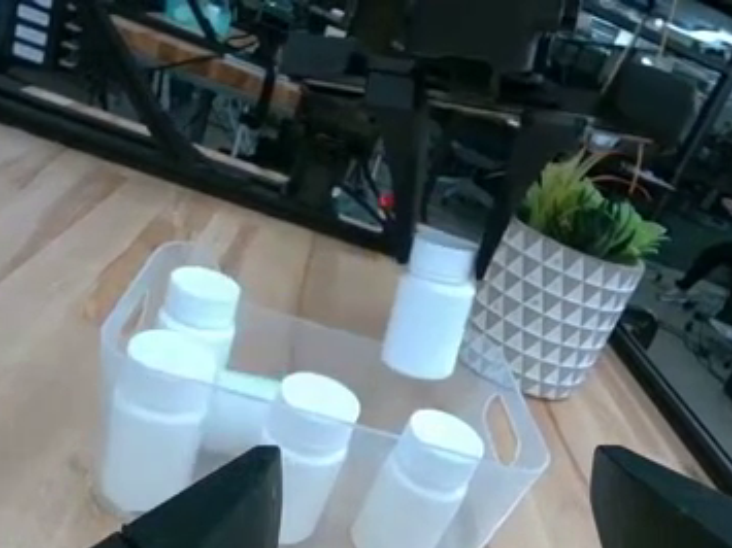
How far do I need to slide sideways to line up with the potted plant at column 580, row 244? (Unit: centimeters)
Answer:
Maybe 13.6 centimeters right.
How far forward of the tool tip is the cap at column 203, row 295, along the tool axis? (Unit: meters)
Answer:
Around 0.228 meters forward.
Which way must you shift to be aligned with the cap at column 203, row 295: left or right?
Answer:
That's left.
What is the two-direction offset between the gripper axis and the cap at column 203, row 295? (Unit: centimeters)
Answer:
Move 10.2 centimeters left and 2.7 centimeters down.
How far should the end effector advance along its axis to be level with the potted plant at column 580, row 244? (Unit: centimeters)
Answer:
Around 41.9 centimeters forward.
